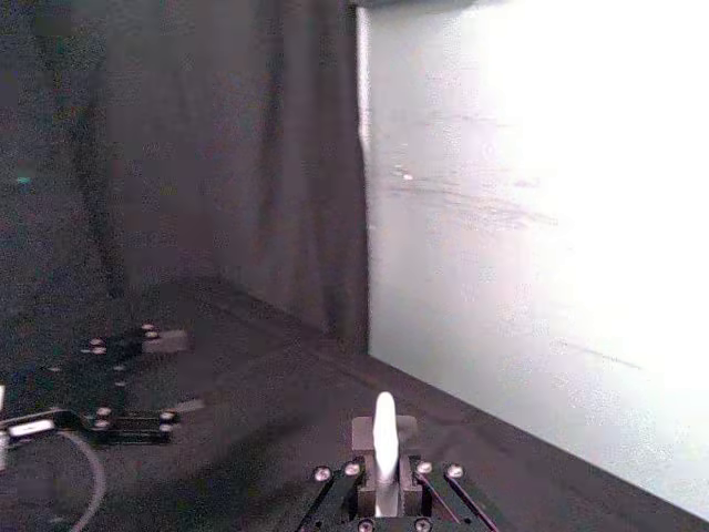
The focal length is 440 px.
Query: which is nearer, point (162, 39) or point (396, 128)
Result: point (162, 39)
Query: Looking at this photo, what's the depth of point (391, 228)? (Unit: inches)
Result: 35.0
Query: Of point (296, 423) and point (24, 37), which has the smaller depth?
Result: point (296, 423)
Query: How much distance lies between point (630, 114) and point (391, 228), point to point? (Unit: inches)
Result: 17.7
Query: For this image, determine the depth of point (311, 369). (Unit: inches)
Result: 21.7
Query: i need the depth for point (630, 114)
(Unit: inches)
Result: 22.1
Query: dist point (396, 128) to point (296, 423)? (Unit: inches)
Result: 22.5
